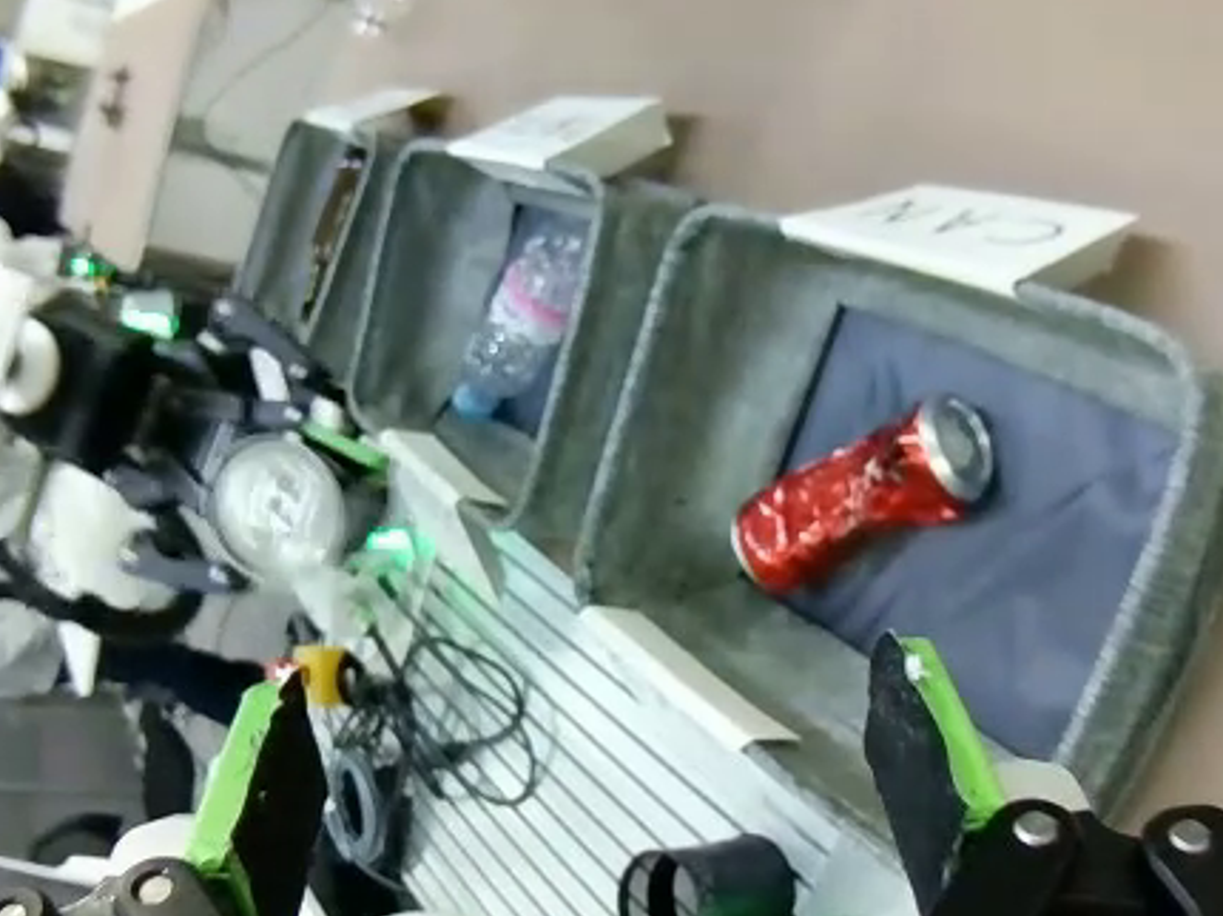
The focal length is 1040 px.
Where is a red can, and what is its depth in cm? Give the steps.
Pixel: (863, 493)
Endpoints: (840, 448), (882, 532)
Size in pixels = √((882 - 840)² + (532 - 448)²) = 94 px
True size ≈ 4.5 cm
Depth = focal length · true size / size in pixels = 1040 · 4.5 / 94 = 49.8 cm
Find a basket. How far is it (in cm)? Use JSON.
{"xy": [1133, 627], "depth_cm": 30.5}
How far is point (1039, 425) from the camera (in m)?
0.434
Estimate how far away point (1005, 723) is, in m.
0.427
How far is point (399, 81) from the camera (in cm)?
102.8
